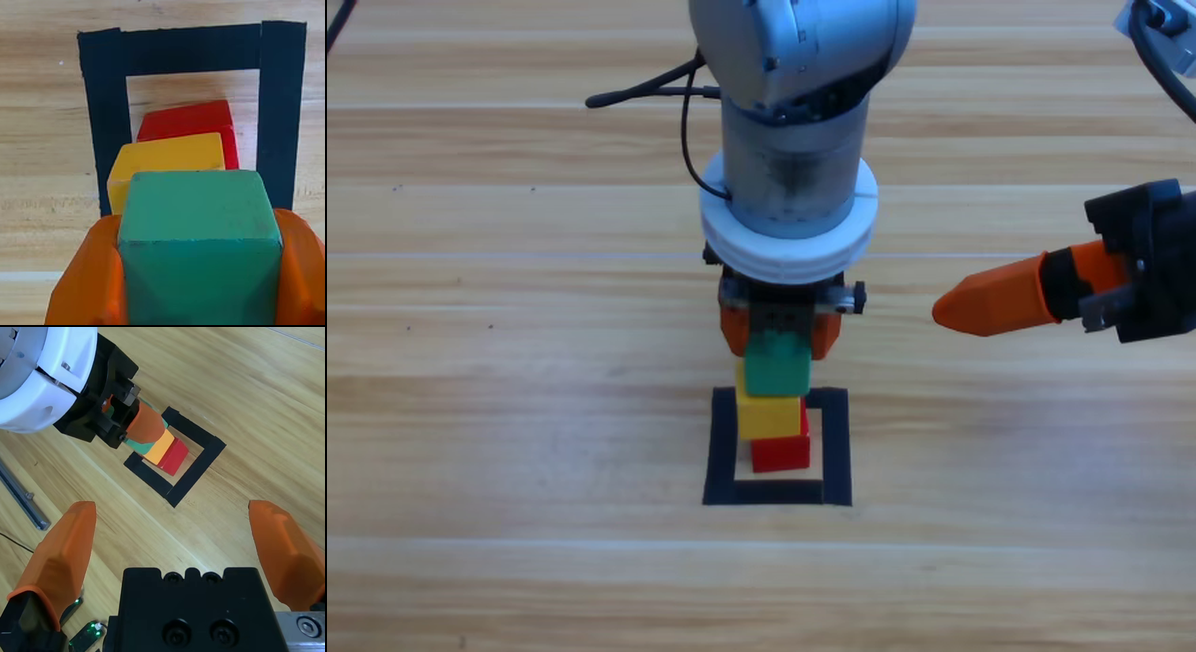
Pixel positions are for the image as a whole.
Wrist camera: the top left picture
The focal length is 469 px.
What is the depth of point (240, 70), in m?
0.215
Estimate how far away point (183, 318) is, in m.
0.123
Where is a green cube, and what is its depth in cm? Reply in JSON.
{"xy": [197, 254], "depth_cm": 11.3}
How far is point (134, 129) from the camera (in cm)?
23.1
